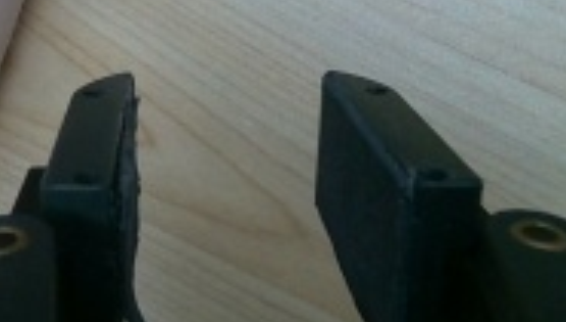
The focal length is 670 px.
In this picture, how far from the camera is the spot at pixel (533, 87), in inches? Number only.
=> 6.2
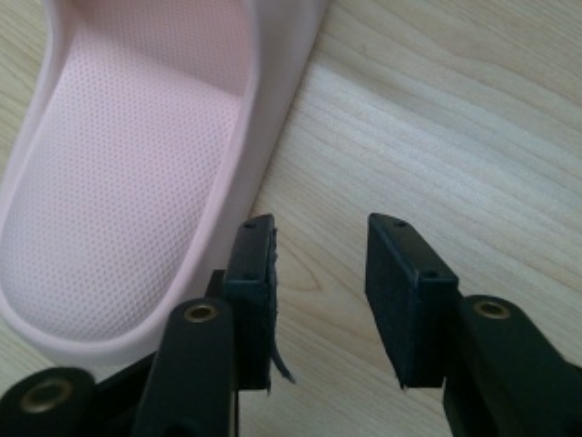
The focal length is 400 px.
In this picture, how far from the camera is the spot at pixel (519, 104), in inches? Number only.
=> 6.8
